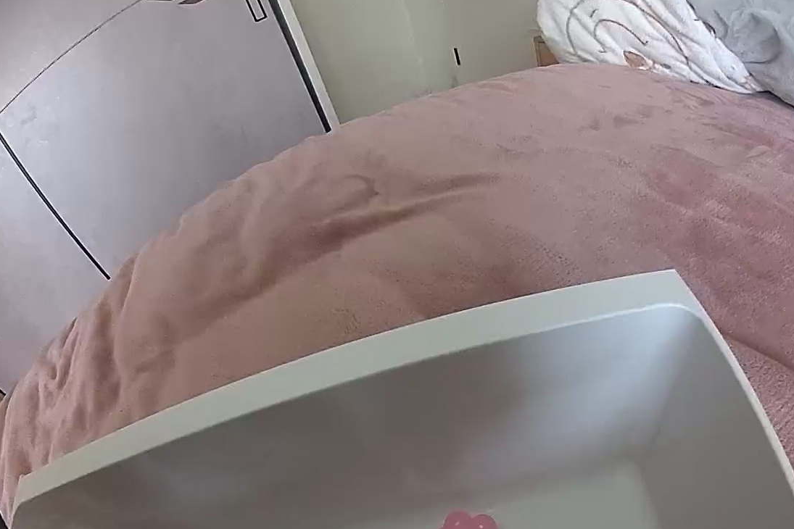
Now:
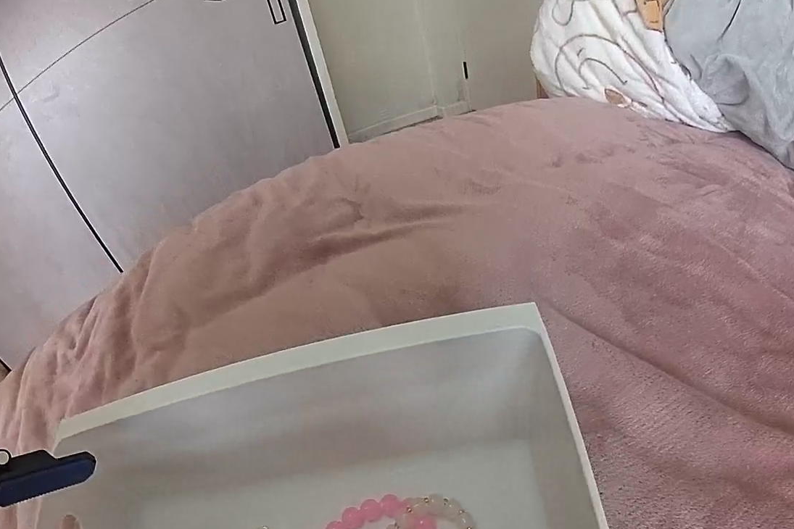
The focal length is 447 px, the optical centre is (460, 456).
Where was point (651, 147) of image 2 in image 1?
[687, 108]
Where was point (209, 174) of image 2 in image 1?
[203, 182]
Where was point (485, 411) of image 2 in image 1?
[594, 428]
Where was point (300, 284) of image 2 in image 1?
[310, 276]
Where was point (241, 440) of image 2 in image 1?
[246, 492]
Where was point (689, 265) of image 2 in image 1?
[766, 233]
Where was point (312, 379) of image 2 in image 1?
[344, 401]
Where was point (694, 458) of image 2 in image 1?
out of view
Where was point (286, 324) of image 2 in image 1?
[297, 325]
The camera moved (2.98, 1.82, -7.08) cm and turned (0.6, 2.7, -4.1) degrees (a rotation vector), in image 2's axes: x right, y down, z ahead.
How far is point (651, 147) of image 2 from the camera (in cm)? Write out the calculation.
Match in image 1: (687, 108)
Lens distortion: too large to triangulate
Estimated depth: about 44.7 cm
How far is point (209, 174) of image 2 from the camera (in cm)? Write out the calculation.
Match in image 1: (203, 182)
Lens distortion: too large to triangulate
Estimated depth: about 110.6 cm
